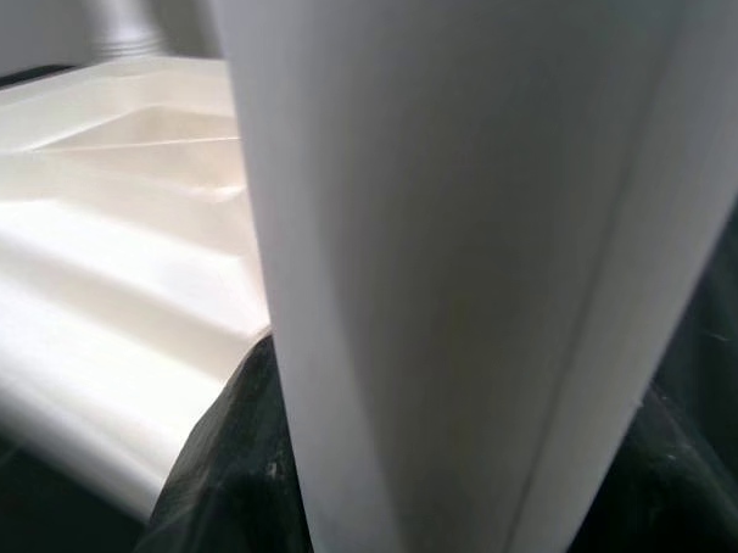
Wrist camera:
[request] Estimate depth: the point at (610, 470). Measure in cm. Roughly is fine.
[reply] It's roughly 6 cm from the lens.
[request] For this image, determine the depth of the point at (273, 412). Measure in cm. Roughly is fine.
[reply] Depth: 6 cm.
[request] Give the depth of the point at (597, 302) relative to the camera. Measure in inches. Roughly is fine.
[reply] Estimated at 2 in.
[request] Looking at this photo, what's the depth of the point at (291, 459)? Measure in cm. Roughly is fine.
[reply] 6 cm from the camera.
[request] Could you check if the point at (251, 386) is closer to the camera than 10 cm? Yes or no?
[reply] Yes.
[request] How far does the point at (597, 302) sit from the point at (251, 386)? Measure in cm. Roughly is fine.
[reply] Just about 4 cm.
